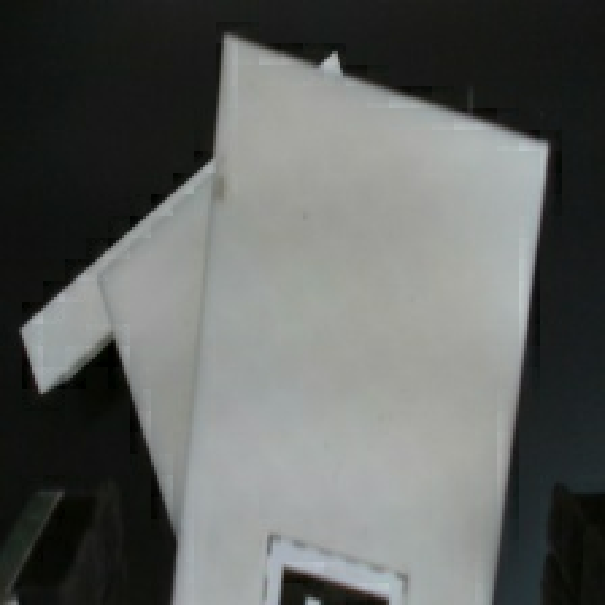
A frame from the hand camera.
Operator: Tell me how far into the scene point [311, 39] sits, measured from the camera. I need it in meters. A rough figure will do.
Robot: 0.24 m
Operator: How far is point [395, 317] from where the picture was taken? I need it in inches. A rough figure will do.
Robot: 3 in
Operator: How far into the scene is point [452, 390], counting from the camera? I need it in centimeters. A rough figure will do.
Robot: 8 cm
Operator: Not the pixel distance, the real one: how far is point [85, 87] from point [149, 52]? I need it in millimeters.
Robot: 37 mm
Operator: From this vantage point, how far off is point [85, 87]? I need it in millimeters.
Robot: 233 mm
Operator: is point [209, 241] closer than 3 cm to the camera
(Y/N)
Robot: N
